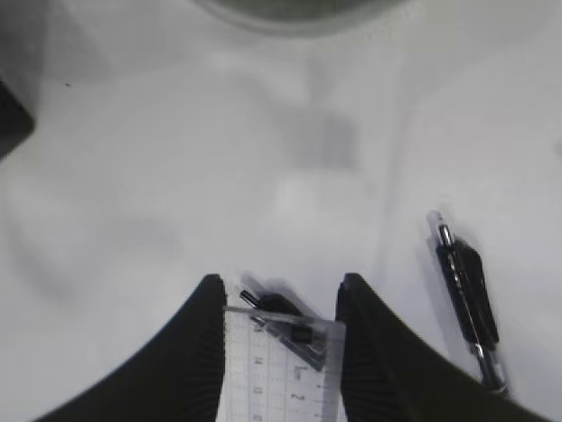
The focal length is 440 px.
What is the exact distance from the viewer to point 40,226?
0.209 metres

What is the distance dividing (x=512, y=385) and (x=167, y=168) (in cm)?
18.4

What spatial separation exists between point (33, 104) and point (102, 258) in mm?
74

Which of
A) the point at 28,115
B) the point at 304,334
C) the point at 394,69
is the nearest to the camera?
the point at 304,334

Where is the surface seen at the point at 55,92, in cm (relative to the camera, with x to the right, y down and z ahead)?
(-9.5, -5.0, 18.7)

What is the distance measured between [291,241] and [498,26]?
11.6cm

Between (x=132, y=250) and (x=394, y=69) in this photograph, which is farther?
(x=132, y=250)

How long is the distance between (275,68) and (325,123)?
0.030 metres

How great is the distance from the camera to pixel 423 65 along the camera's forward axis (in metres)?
0.168

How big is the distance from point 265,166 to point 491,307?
0.383 ft

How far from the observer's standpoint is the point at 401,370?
0.246ft

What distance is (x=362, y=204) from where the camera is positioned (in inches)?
7.41

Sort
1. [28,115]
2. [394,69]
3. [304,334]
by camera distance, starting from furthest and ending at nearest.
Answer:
1. [28,115]
2. [394,69]
3. [304,334]

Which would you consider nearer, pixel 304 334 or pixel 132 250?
pixel 304 334

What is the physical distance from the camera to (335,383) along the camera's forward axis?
0.121m

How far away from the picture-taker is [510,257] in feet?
0.618

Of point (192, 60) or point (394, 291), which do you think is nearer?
point (192, 60)

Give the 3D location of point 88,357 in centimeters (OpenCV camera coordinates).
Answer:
(-9.7, 7.4, 22.9)

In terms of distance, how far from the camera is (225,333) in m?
0.109

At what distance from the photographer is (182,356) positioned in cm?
8.0

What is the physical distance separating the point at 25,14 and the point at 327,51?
122 millimetres

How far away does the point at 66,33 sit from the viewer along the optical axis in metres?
0.179

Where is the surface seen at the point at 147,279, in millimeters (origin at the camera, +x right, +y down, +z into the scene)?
(-63, 32, 212)
